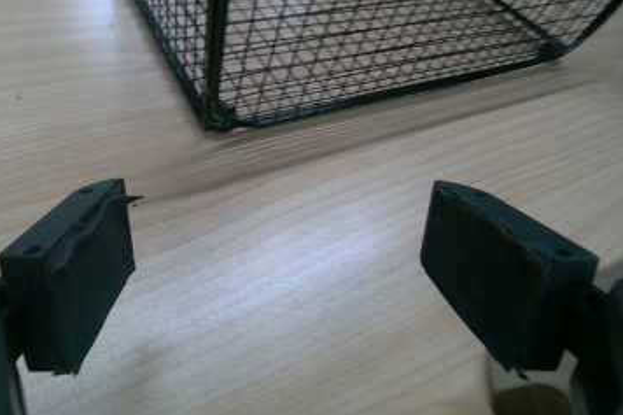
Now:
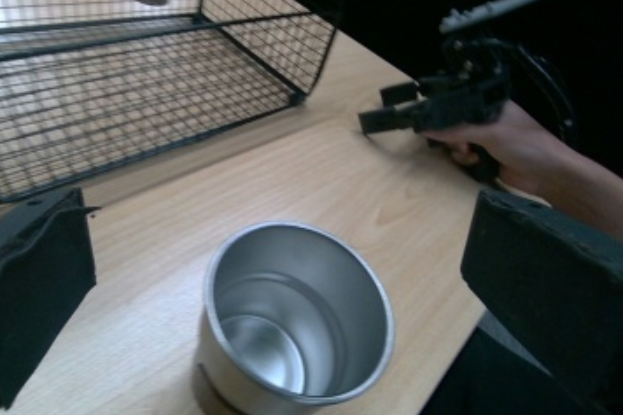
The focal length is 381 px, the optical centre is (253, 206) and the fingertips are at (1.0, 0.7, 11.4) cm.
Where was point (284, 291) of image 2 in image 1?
out of view
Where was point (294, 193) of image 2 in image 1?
[571, 169]
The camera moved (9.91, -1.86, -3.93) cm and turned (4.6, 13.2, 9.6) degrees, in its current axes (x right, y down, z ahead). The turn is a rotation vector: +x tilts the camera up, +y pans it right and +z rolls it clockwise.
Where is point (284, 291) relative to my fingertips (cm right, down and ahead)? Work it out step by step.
Same point in image 1: out of view, so can't triangulate
Depth by eye ≈ 20.5 cm
Right of the camera = (x − centre x) × depth ÷ focal length = (284 − 253) × 20.5 ÷ 381 = 1.7 cm
Down from the camera = (y − centre y) × depth ÷ focal length = (291 − 206) × 20.5 ÷ 381 = 4.6 cm
Offset = (right, down, depth) − fingertips = (1.7, 4.6, 20.5) − (1.0, 0.7, 11.4) = (0.7, 3.9, 9.1) cm
Would closing now pinch that exact spot? no
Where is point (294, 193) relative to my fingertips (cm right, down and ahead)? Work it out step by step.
Same point in image 1: (571, 169)
Lens distortion: small
Without the rotation = (571, 169) rotated by (-4.6, -13.2, -9.6) degrees = (436, 165)
Disparity in x = 436 − 294 = 142 px
Pixels from centre = 436 − 253 = 183 px
Depth = (focal length × move right − pixels from centre × move ahead) ÷ disparity = (381 × 9.91 − 183 × (-3.93)) ÷ 142 = (3775.71 − (-719.19)) ÷ 142 = 4494.9 ÷ 142 = 31.7 cm
Right of the camera = (x − centre x) × depth ÷ focal length = (294 − 253) × 31.7 ÷ 381 = 3.4 cm
Down from the camera = (y − centre y) × depth ÷ focal length = (193 − 206) × 31.7 ÷ 381 = -1.1 cm
Offset = (right, down, depth) − fingertips = (3.4, -1.1, 31.7) − (1.0, 0.7, 11.4) = (2.4, -1.8, 20.3) cm
Would closing now pinch that exact spot? no
